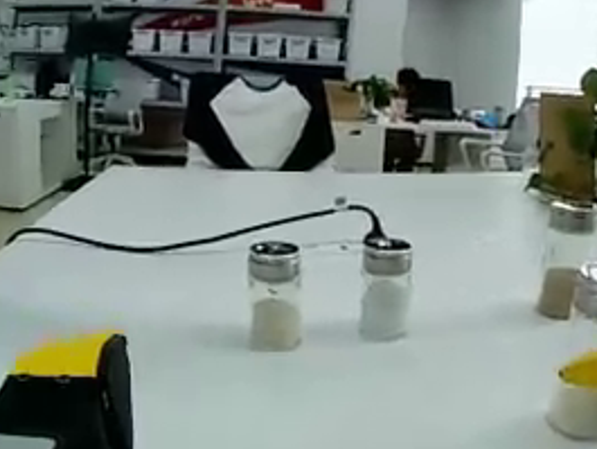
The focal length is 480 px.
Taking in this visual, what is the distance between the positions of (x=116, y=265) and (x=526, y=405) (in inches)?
18.70

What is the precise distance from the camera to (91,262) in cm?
56.2

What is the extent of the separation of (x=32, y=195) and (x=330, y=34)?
3568 millimetres

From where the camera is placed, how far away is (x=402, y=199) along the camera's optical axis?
3.210ft

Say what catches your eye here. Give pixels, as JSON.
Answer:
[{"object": "black cable", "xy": [181, 244]}]

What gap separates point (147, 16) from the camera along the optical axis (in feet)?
16.060

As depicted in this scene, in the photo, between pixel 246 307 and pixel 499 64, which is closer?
pixel 246 307

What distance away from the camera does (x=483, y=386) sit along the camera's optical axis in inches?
13.57

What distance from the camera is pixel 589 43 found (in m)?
2.900

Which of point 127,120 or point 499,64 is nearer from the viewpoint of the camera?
point 499,64

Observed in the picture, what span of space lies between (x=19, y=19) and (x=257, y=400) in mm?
6190

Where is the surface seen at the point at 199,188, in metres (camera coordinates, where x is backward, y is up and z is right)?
(-1.005, 0.071, -0.214)

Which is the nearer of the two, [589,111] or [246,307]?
[246,307]

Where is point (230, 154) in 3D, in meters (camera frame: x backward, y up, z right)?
(-1.354, 0.196, -0.198)

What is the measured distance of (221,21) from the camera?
15.512ft

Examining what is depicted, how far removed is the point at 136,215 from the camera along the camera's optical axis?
77.6cm

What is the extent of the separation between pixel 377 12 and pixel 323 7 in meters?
0.624

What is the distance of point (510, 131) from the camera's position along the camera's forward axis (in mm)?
2852
